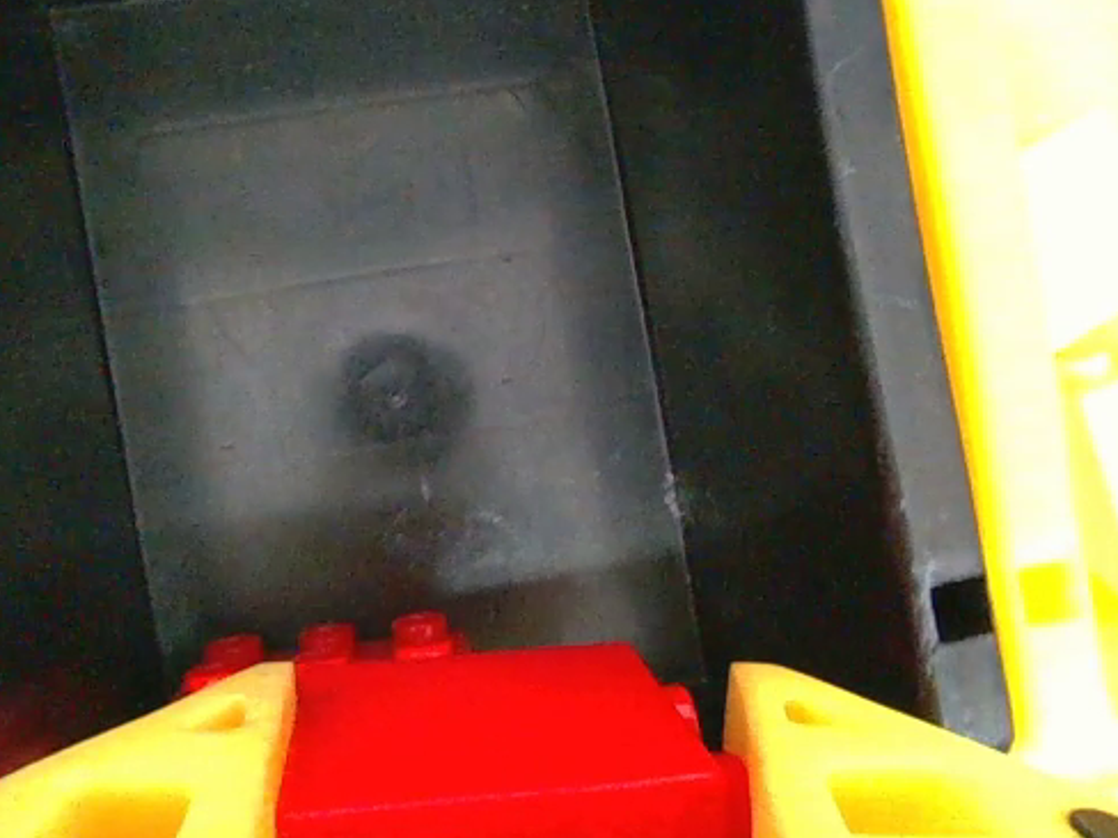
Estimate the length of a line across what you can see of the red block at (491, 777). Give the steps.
True size ≈ 3.7 cm
Edge pixels: (285, 777), (743, 777)
Size in pixels = 743 − 285 = 458 px
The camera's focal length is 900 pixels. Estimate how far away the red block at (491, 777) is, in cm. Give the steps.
Depth = focal length × true size ÷ size in pixels = 900 × 3.7 ÷ 458 = 7.3 cm
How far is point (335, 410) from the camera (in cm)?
16.4
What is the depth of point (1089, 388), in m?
0.15
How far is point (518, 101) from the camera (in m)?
0.17
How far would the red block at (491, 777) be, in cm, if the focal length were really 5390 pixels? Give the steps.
Depth = focal length × true size ÷ size in pixels = 5390 × 3.7 ÷ 458 = 43.5 cm
